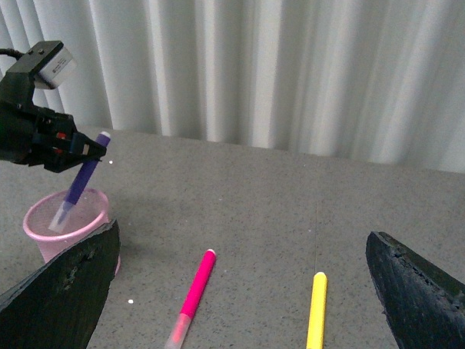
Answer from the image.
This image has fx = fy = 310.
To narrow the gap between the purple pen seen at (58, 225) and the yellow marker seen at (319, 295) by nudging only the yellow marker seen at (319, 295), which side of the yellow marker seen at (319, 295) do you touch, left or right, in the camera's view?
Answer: Right.
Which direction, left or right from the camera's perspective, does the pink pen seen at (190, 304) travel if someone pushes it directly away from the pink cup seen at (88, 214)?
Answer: Right.
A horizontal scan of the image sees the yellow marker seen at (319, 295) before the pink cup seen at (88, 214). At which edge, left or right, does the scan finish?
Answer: Left.
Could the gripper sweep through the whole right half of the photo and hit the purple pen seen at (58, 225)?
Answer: No.
